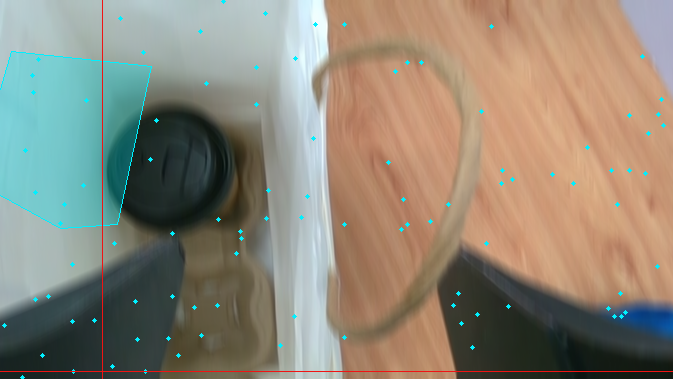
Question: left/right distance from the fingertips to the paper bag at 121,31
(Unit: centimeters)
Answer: Roughly 9.9cm left.

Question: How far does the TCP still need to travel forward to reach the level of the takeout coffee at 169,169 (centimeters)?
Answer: Looks like 13.6cm.

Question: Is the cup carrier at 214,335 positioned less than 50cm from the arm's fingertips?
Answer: Yep

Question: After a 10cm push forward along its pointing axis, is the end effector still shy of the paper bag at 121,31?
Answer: Yep

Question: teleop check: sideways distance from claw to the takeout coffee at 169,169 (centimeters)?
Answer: Roughly 9.5cm left for the takeout coffee at 169,169.

